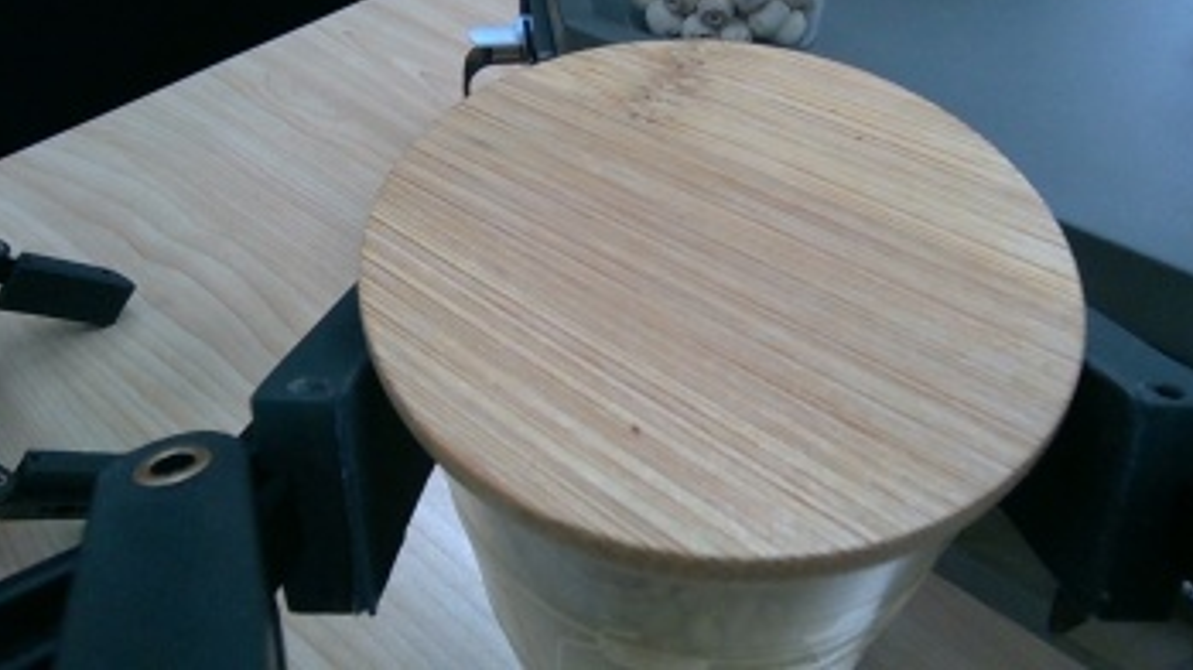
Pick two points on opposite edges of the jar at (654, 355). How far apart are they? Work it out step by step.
True size: about 5.1 cm
Edge pixels: (374, 355), (1081, 355)
Size in the image = 1081 - 374 = 707 px
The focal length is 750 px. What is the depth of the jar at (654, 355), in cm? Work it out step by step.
Depth = focal length * true size / size in the image = 750 * 5.1 / 707 = 5.4 cm
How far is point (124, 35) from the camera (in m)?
0.99
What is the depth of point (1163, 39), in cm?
25.4
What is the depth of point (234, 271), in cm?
33.2
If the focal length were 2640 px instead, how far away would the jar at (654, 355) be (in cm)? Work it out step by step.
Depth = focal length * true size / size in the image = 2640 * 5.1 / 707 = 19.0 cm
